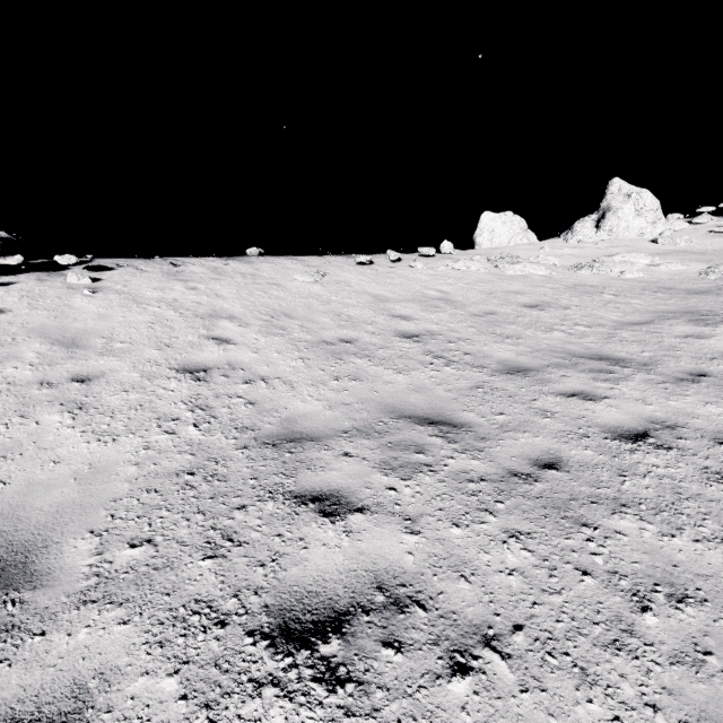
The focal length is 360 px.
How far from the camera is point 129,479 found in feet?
11.2

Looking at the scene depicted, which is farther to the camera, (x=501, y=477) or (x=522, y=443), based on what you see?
(x=522, y=443)

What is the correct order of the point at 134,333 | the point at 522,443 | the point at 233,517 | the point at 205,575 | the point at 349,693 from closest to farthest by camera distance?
the point at 349,693, the point at 205,575, the point at 233,517, the point at 522,443, the point at 134,333

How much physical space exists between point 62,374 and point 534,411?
6431mm

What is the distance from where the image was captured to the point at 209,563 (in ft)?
8.42

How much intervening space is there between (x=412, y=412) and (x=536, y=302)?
6819 millimetres

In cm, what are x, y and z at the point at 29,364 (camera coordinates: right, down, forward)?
(-465, 4, 507)

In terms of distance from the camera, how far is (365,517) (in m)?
2.99

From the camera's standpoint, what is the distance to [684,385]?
5.41 meters

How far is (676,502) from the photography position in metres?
3.22

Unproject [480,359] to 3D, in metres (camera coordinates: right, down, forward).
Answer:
(2.21, -0.03, 6.70)

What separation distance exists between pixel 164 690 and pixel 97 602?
800mm

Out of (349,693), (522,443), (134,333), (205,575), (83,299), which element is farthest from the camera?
(83,299)

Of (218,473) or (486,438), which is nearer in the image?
(218,473)

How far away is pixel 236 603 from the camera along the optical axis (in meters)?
2.29

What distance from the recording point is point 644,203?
50.8ft

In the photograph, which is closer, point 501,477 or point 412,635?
point 412,635

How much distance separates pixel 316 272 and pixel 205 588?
973 centimetres

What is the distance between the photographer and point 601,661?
2014 millimetres

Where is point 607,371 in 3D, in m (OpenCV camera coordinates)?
(4.12, 0.16, 6.06)

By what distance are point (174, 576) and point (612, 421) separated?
4.94 meters

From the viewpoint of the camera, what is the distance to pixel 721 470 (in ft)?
11.8

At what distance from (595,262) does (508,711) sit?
1467 cm
